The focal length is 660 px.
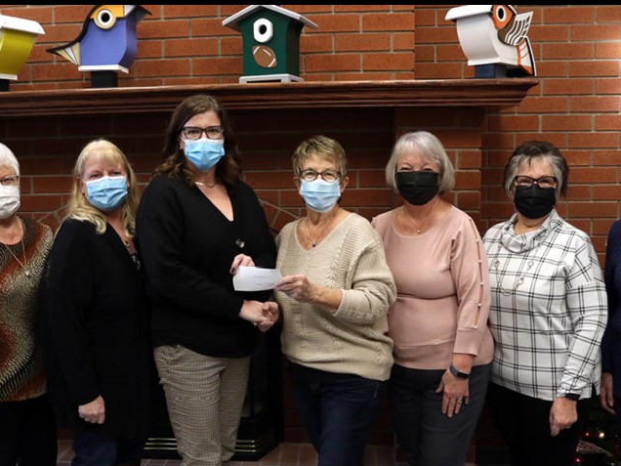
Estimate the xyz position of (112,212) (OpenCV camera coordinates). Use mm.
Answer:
(-670, -69, 2213)

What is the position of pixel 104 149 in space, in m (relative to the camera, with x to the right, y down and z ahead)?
(-0.67, -0.27, 2.15)

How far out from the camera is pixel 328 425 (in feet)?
7.05

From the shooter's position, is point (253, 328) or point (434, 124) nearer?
point (253, 328)

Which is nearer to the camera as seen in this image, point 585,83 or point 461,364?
point 461,364

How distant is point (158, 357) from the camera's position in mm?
2134

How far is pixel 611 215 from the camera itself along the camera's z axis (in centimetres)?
330

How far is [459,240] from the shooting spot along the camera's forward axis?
219 cm

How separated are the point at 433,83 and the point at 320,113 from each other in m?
0.56

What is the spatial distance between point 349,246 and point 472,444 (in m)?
1.37

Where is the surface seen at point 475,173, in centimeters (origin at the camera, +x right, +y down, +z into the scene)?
(72, -26, 294)

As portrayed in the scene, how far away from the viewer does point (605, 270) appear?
2318mm

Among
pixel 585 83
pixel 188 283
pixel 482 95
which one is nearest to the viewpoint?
pixel 188 283

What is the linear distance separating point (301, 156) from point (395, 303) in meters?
0.59

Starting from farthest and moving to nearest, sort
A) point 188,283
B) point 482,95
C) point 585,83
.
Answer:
point 585,83
point 482,95
point 188,283

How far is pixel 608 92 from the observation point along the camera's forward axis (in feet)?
10.7

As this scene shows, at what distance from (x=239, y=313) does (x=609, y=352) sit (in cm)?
126

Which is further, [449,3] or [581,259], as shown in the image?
[449,3]

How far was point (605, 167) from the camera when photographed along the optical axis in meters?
3.28

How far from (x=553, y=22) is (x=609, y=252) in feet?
4.68

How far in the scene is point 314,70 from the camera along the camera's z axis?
121 inches

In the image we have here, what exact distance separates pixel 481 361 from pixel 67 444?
2196 millimetres

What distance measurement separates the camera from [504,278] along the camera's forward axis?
88.5 inches
